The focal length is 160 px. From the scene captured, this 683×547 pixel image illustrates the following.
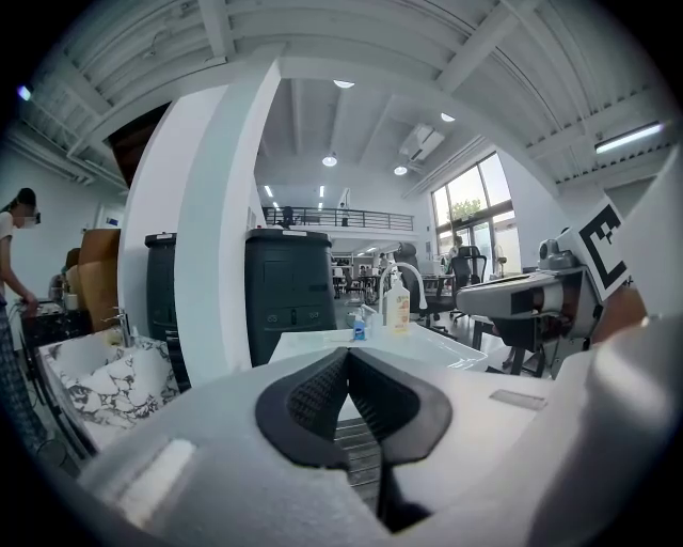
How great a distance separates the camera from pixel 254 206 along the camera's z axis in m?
2.62

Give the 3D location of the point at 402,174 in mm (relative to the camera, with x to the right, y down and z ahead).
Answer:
(2574, -4207, 6221)

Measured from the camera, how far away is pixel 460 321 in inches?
88.58

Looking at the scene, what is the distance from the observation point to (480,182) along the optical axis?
12.895 ft

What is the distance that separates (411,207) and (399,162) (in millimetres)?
1952

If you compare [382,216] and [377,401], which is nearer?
[377,401]

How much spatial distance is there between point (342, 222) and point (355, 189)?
1.42 meters

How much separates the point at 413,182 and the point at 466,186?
2.29 metres

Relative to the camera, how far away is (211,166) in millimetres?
474

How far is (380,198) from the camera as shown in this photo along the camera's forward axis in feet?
20.24

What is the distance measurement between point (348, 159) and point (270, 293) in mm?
6611

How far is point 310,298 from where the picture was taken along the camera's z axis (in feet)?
2.99

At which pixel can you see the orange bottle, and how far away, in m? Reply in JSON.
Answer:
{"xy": [397, 305], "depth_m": 0.727}

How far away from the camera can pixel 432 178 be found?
5410 mm

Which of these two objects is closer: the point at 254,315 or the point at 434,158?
the point at 254,315

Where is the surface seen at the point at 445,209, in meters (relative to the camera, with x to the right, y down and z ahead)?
(4.174, -2.503, 5.767)

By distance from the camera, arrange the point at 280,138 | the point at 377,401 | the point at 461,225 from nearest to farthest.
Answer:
the point at 377,401
the point at 280,138
the point at 461,225

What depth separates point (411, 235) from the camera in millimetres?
6556
